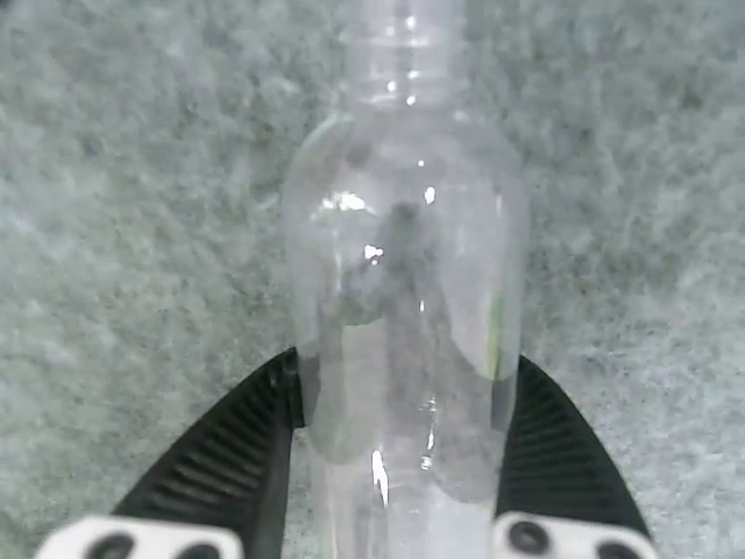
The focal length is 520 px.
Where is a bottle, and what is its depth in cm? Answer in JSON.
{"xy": [404, 203], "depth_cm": 10.5}
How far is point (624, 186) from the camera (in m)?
0.113
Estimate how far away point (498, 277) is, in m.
0.114
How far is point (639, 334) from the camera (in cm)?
12.8
